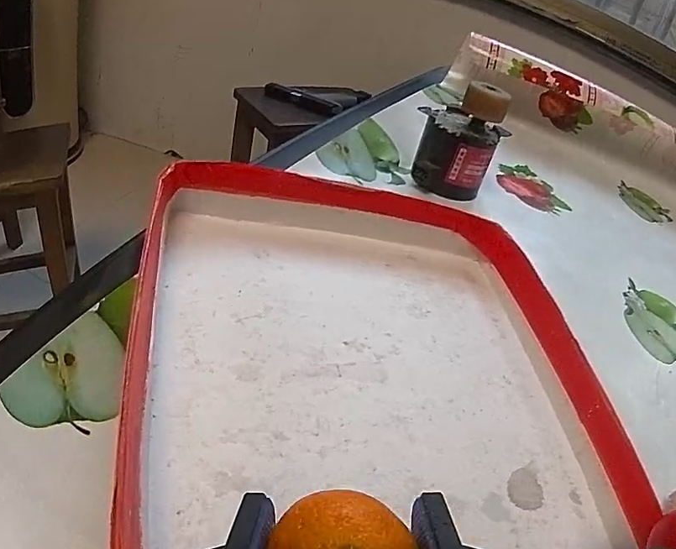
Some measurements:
The image puts the surface at (564, 350) at a depth of 25.1 centimeters.
The surface at (499, 375) has a depth from the camera of 25.0 centimeters.
The depth of the surface at (24, 213) is 144.1 centimeters.
The distance from the camera to the surface at (260, 383) is 20.2 centimeters.
